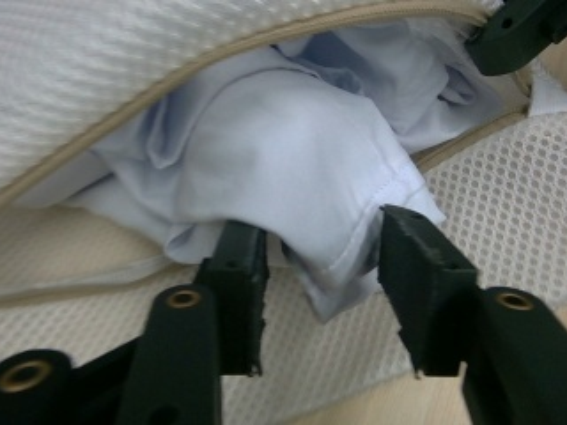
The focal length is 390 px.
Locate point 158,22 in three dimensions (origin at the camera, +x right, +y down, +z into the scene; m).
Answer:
(-0.029, -0.045, 0.090)

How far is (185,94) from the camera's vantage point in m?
0.102

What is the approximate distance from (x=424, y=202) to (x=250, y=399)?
8.8cm

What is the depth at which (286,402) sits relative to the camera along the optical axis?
135 mm

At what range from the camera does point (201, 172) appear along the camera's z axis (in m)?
0.095

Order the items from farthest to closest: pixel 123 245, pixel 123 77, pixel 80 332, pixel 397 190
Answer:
pixel 123 245, pixel 80 332, pixel 397 190, pixel 123 77

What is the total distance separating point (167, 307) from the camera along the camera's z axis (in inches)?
2.55

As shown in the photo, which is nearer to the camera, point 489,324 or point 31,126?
point 489,324

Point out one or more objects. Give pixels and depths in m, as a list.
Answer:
- pale white crumpled cloth garment (287, 167): 0.093 m

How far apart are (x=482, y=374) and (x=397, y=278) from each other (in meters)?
0.025

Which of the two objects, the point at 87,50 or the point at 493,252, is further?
the point at 493,252

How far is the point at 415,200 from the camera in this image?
10.8 centimetres

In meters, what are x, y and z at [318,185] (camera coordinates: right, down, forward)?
(0.009, -0.007, 0.095)

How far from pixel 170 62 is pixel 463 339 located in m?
0.081

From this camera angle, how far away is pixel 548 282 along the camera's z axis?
13.4cm

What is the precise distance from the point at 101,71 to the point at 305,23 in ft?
0.159

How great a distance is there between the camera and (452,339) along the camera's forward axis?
0.071 m

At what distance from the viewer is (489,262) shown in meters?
0.140
